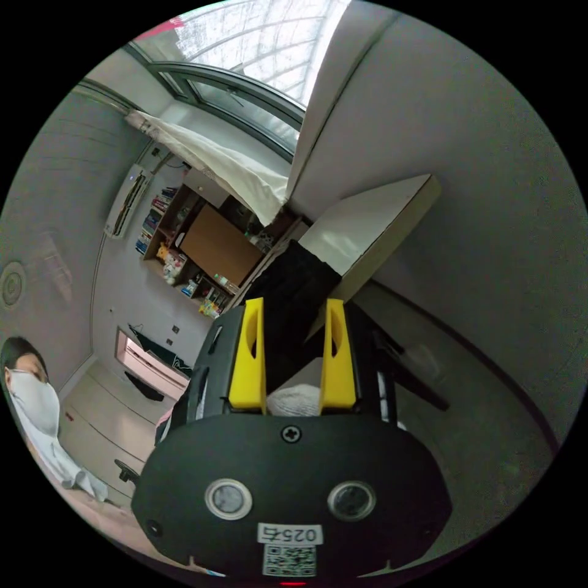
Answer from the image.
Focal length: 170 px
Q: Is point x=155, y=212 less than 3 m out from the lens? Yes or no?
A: yes
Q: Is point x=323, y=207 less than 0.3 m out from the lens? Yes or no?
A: no
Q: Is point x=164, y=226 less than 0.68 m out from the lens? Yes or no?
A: no
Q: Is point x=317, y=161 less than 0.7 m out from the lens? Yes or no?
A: yes
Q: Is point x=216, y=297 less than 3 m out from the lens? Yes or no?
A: yes
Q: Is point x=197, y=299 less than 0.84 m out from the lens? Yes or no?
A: no
